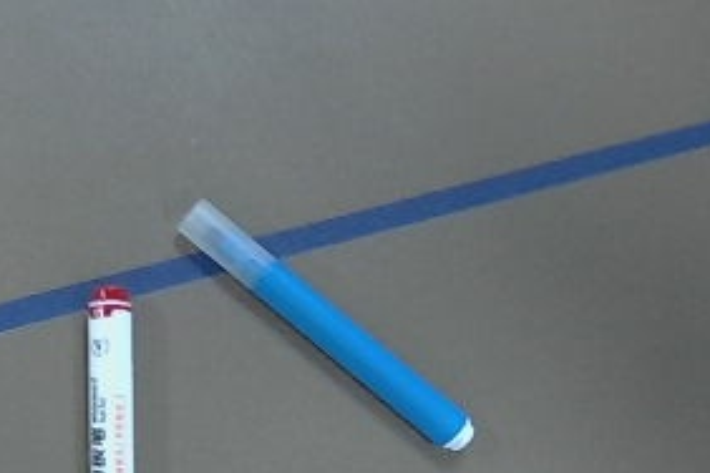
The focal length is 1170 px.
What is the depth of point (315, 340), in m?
0.441
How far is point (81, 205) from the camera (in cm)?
44.2
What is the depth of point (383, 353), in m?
0.440
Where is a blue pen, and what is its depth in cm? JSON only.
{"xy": [245, 257], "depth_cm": 43.9}
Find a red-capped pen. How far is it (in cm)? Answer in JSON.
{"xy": [109, 350], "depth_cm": 42.1}
